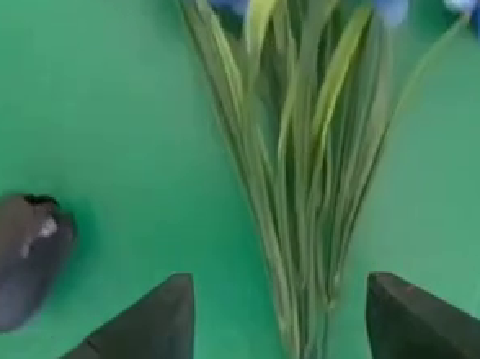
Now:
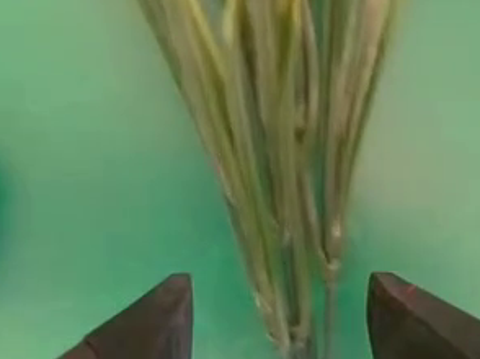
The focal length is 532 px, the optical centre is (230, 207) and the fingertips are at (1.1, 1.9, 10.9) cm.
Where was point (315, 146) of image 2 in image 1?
[327, 220]
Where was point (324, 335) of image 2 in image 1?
[322, 352]
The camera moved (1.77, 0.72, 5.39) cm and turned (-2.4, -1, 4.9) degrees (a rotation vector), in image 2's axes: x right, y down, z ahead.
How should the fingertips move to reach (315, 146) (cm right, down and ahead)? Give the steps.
Match in image 1: (327, 220)
Lens distortion: small
Corrected for the turn = (327, 220) rotated by (2.4, 1, -4.9) degrees = (336, 189)
Parallax in y = 189 - 146 = 43 px
Pixels from centre = 189 - 207 = -18 px
Depth = (focal length × move down - pixels from centre × move ahead) / parallax = (532 × 0.72 - (-18) × 5.39) / 43 = (383.04 - (-97.02)) / 43 = 480.06 / 43 = 11.2 cm
Right of the camera = (x - centre x) × depth / focal length = (315 - 230) × 11.2 / 532 = 1.8 cm
Down from the camera = (y - centre y) × depth / focal length = (146 - 207) × 11.2 / 532 = -1.3 cm
From the fingertips = (right, down, depth) - fingertips = (1.8, -1.3, 11.2) - (1.1, 1.9, 10.9) = (0.7, -3.2, 0.3) cm
Is that point where the fingertips would close? no
